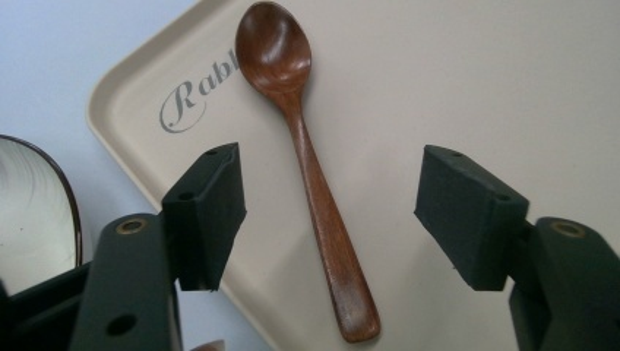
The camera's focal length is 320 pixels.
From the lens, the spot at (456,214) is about 8.7 centimeters away.
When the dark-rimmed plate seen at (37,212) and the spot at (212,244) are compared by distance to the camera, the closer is the spot at (212,244).
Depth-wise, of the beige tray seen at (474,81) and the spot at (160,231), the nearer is the spot at (160,231).
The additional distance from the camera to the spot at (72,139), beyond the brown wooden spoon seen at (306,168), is 4.2 centimeters.
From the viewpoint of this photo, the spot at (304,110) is 17.2 centimeters away.
